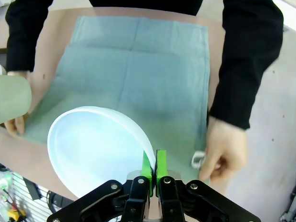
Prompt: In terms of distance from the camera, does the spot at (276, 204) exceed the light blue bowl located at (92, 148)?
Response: Yes

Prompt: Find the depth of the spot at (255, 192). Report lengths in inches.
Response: 48.6 inches

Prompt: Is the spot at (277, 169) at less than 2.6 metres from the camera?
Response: Yes

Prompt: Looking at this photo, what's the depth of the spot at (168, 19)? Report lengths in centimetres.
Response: 42.9 centimetres

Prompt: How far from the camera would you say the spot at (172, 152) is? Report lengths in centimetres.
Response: 41.4 centimetres

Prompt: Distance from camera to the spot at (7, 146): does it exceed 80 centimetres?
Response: No

